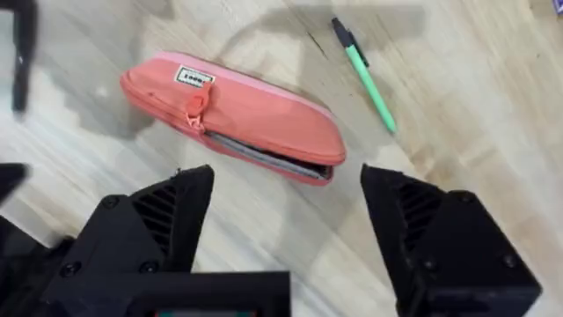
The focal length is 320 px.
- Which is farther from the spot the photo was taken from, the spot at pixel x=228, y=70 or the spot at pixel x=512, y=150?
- I'd go with the spot at pixel x=512, y=150.
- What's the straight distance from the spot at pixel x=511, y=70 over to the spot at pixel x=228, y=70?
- ~31.7 cm
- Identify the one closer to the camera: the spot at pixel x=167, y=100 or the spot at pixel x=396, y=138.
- That's the spot at pixel x=167, y=100.
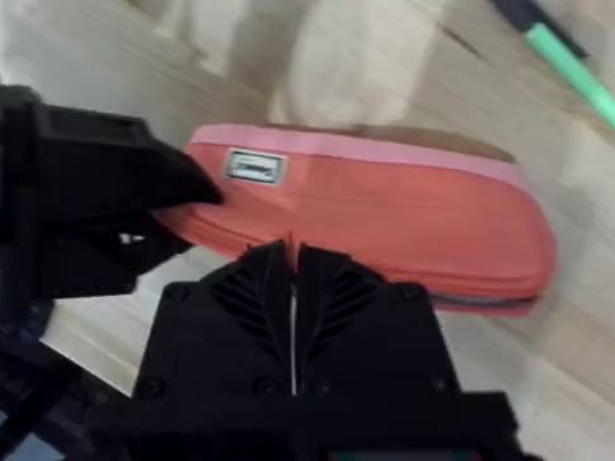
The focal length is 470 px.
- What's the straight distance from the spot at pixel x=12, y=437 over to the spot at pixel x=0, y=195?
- ~152.0 cm
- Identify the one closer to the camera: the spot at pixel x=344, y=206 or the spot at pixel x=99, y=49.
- That's the spot at pixel x=344, y=206.
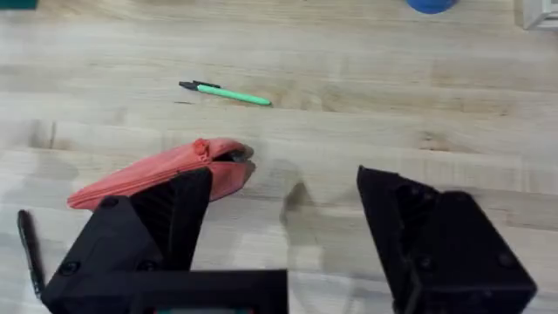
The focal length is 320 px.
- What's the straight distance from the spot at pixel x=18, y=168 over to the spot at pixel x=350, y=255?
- ~53.2 cm
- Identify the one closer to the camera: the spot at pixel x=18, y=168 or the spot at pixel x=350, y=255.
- That's the spot at pixel x=350, y=255.
